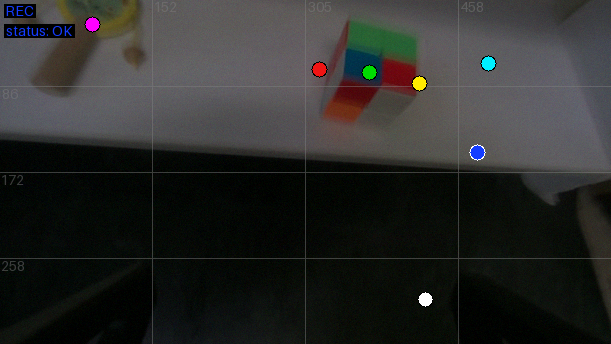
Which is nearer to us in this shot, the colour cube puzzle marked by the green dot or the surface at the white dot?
The colour cube puzzle marked by the green dot.

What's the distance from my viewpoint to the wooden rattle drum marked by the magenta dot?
Roughly 21.1 centimetres.

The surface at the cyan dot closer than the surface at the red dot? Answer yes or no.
No.

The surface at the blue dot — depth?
Roughly 25.1 centimetres.

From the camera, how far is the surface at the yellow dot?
Roughly 26.0 centimetres.

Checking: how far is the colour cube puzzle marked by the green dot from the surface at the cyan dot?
Roughly 16.2 centimetres.

